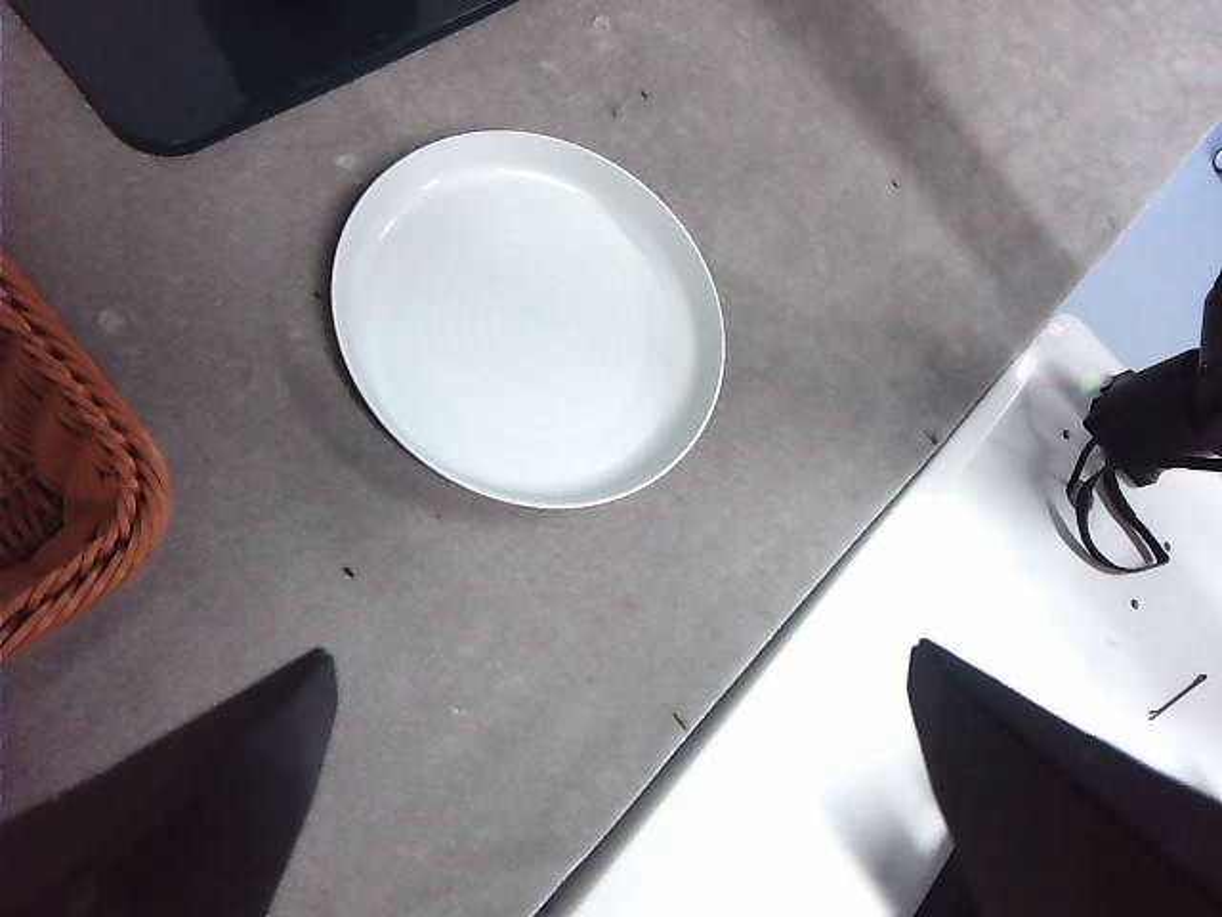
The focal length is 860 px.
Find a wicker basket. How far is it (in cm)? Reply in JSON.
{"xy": [83, 469], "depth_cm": 29.2}
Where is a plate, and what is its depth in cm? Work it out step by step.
Location: (531, 335)
Opposite edges: (383, 174), (673, 464)
Size in the image = sqrt((673 - 383)**2 + (464 - 174)**2) = 410 px
Real size ~ 18.8 cm
Depth = focal length * real size / size in the image = 860 * 18.8 / 410 = 39.4 cm
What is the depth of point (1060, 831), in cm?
8.6
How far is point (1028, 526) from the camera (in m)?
0.497
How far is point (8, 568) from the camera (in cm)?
31.3
